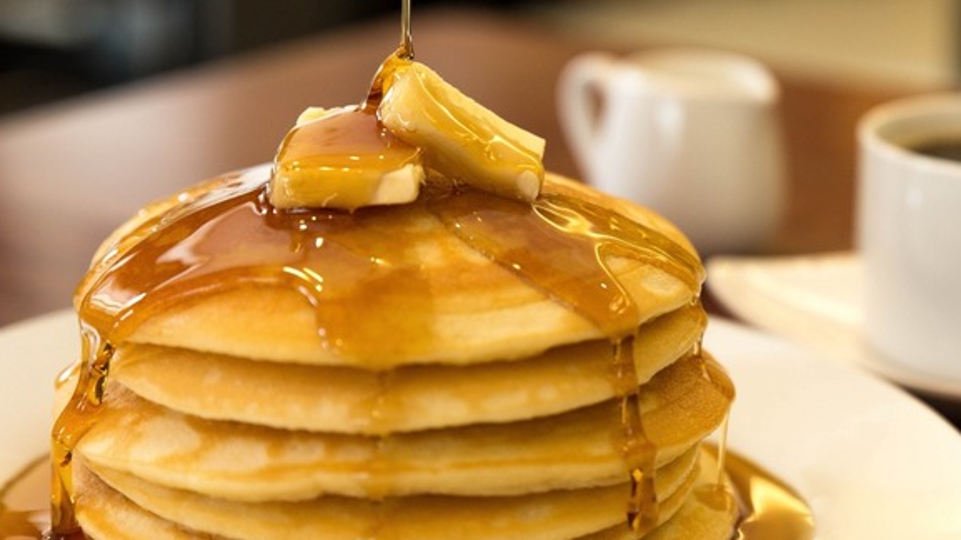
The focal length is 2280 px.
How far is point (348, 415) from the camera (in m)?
0.404
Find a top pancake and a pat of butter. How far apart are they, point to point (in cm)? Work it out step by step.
Top pancake: at (387, 274), depth ≈ 41.5 cm
Pat of butter: at (460, 134), depth ≈ 44.0 cm
Offset across the image ≈ 3.0 cm
Depth offset = 44.0 - 41.5 = 2.5 cm
Straight-line distance = √(offset across the image² + depth offset²) = √(3.0² + 2.5²) = 3.9 cm
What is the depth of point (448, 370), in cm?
41.2
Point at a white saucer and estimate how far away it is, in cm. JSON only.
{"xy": [841, 334], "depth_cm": 61.7}
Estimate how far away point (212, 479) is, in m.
0.409
